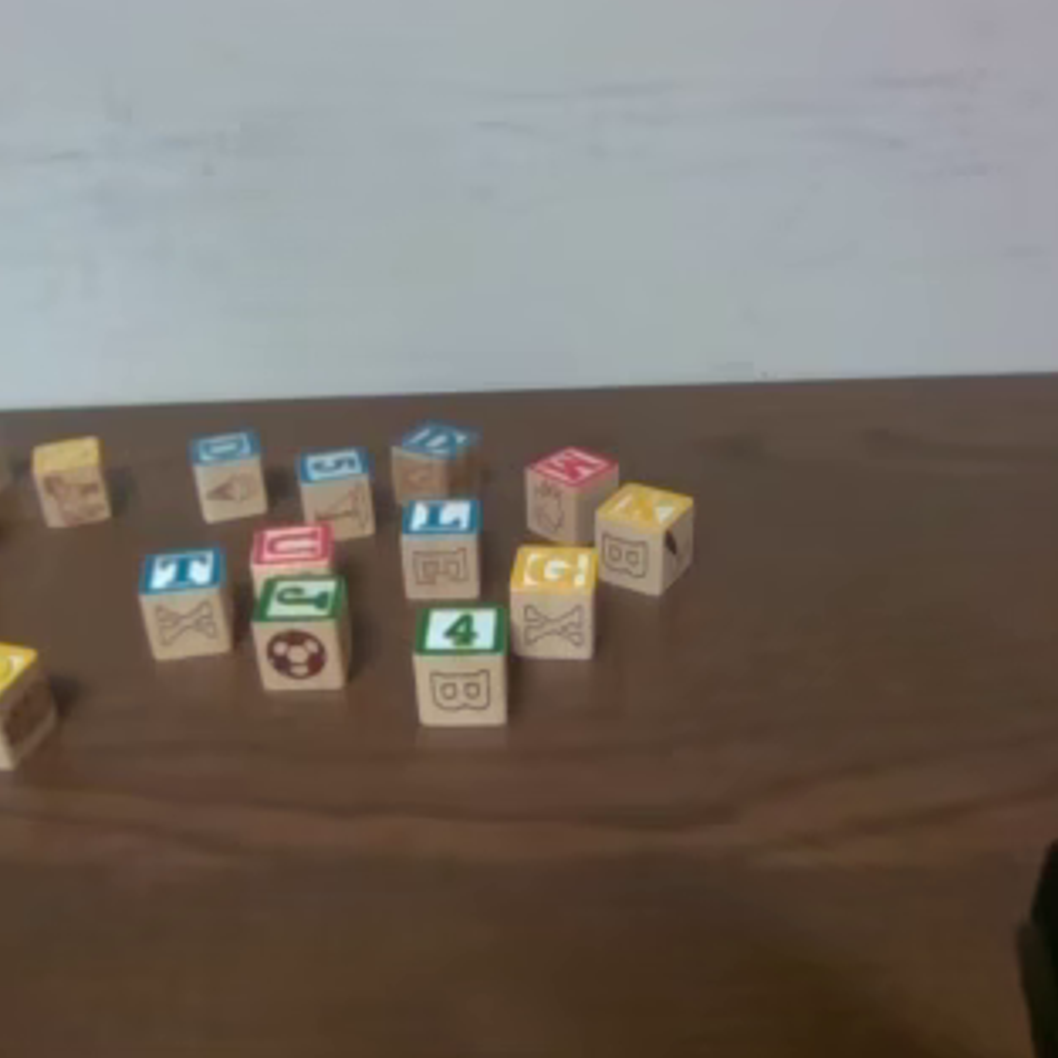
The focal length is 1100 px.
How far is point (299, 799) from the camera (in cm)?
35.1
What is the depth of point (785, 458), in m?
0.53
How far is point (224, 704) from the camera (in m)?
0.40
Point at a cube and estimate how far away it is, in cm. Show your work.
Position in the image: (647, 518)
Edge pixels: (640, 589), (647, 488)
Apparent span = √((647 - 640)² + (589 - 488)²) = 101 px
Physical span ≈ 4.0 cm
Distance = focal length × physical span / apparent span = 1100 × 4.0 / 101 = 43.6 cm
